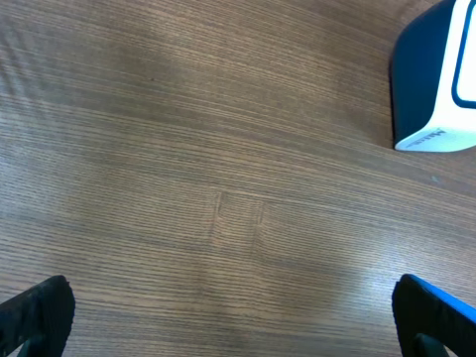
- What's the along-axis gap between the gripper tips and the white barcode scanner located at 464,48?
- 0.194 m
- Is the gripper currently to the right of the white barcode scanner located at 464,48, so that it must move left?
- no
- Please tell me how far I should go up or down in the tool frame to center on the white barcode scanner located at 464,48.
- 0.055 m up
